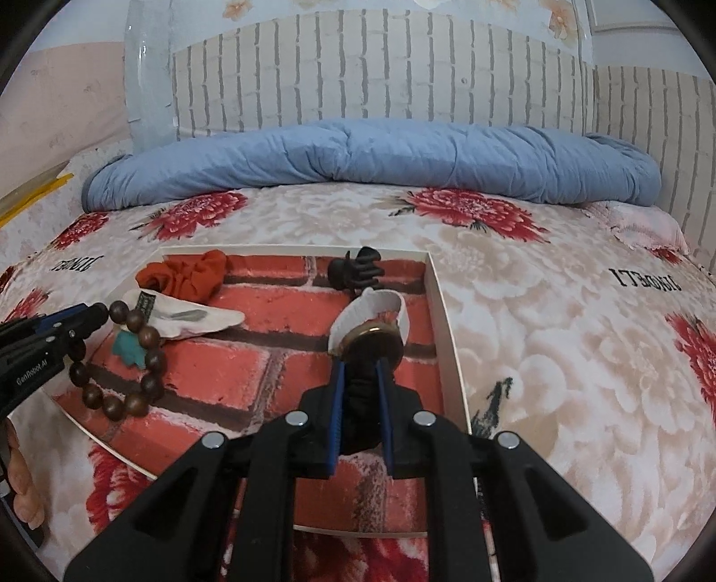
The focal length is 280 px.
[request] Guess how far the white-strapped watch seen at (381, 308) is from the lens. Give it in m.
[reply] 0.222 m.
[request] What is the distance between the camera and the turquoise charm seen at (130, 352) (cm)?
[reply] 16.0 cm.
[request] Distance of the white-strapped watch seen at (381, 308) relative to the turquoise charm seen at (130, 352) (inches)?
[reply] 8.4 in.
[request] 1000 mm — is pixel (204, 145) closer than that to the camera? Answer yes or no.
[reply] Yes.
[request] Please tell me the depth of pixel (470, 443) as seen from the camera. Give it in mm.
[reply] 66 mm.
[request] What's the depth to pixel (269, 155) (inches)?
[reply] 22.2 in.
